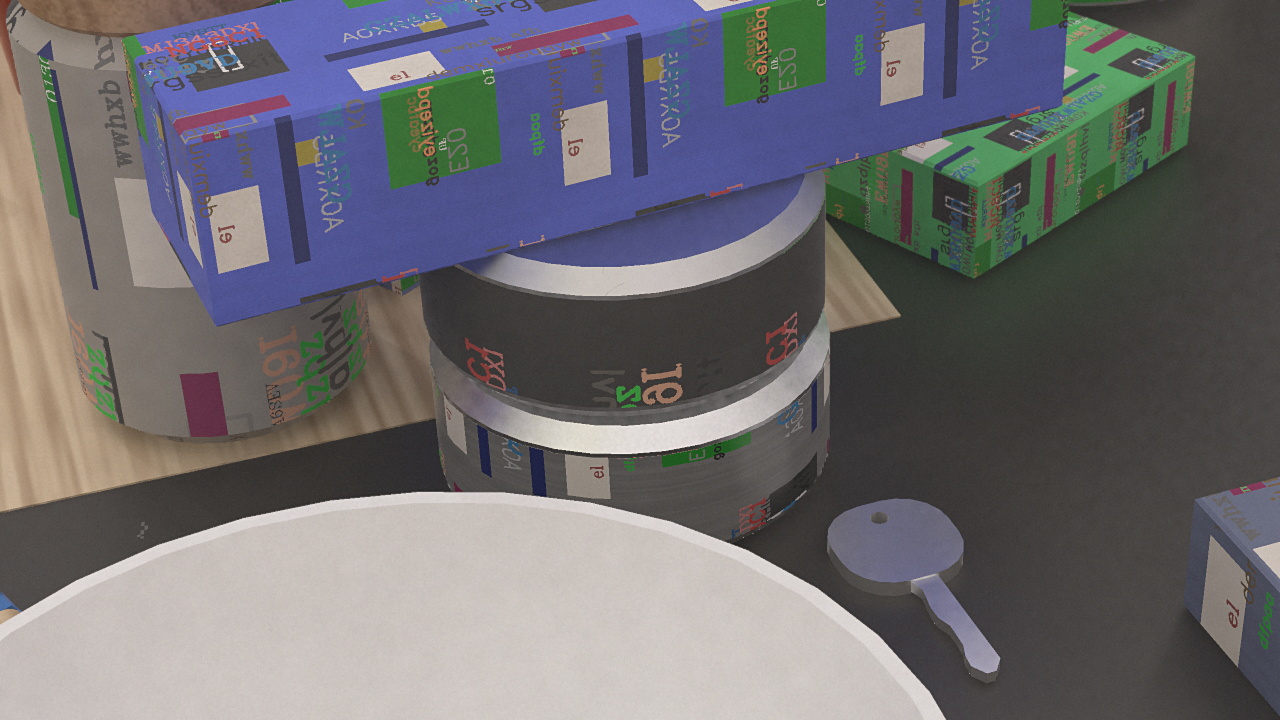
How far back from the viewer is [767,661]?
15.61 inches

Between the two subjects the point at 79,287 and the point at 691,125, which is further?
the point at 79,287

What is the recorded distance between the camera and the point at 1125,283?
58.7 centimetres

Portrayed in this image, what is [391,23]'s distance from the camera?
1.540 ft

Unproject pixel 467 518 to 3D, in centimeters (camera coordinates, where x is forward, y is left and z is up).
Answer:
(41.1, 2.9, -2.7)

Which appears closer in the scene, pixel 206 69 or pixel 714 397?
pixel 206 69

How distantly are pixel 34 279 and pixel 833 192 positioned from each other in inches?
7.89

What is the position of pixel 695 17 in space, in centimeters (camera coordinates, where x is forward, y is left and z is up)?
(46.6, -1.1, 6.5)

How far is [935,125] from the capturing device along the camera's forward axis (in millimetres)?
502

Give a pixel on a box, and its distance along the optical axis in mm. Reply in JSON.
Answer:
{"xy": [533, 120], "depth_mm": 461}

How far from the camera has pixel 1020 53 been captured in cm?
50.1

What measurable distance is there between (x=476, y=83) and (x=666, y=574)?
10.5 cm

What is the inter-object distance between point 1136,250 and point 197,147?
0.259 meters

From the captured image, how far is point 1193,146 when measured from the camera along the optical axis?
64.1cm

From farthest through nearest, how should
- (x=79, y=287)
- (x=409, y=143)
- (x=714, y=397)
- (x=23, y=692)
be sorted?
(x=79, y=287) > (x=714, y=397) > (x=409, y=143) > (x=23, y=692)

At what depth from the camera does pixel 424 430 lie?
1.798 feet

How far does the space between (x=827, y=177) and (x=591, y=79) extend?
0.160 metres

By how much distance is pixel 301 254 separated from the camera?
0.455 m
